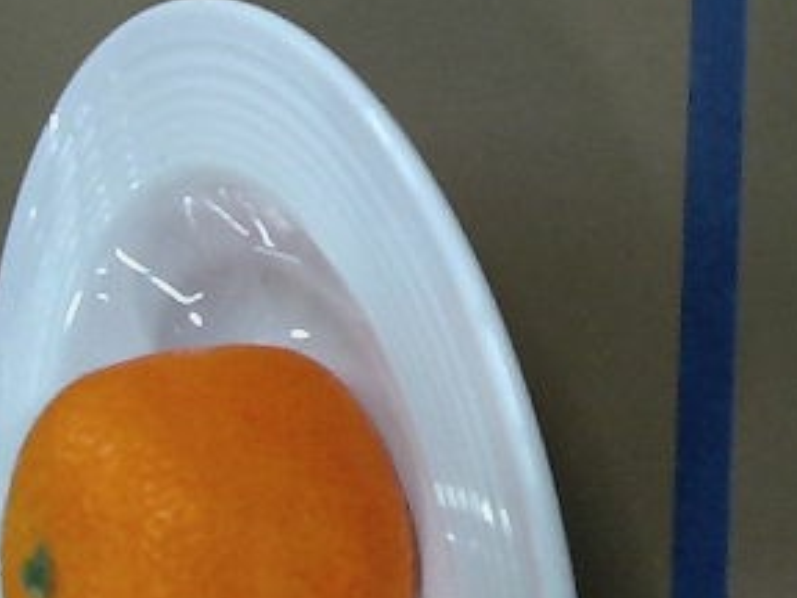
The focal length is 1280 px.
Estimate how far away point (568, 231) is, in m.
0.223
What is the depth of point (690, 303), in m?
0.207
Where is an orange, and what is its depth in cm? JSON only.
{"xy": [206, 532], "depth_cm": 19.0}
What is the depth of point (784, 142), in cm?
19.8
